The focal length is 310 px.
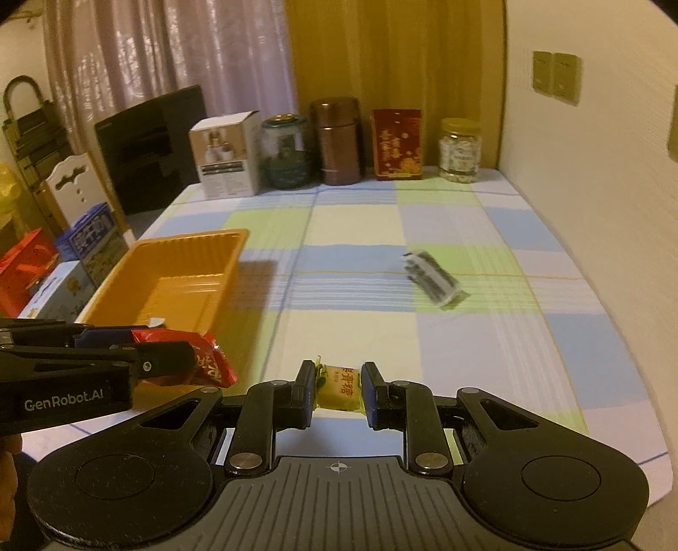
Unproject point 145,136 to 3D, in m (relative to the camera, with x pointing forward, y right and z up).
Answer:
(0.759, -0.589, 0.482)

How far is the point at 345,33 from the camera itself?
0.53 metres

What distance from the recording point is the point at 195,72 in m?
1.25

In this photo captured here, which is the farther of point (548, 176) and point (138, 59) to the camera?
point (138, 59)

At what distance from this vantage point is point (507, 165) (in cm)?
66.2

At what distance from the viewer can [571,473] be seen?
0.04 meters

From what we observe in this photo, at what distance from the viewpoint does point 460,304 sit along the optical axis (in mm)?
382

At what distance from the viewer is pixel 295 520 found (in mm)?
42

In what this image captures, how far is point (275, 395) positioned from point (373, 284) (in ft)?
1.14

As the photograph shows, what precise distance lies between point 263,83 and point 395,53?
104.1 cm

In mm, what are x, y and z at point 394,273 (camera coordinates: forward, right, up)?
(441, 80, 28)

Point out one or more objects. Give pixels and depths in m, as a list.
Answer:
- small yellow candy (338, 387): 0.129 m
- black-and-white snack packet (432, 276): 0.386 m

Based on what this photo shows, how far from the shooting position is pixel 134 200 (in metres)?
0.92

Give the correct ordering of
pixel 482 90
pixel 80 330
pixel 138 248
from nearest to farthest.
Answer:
pixel 80 330
pixel 138 248
pixel 482 90

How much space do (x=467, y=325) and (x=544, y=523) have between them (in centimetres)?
34.5

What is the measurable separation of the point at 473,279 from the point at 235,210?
494 millimetres

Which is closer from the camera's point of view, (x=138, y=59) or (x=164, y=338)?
(x=164, y=338)

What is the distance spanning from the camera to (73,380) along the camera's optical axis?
0.08m
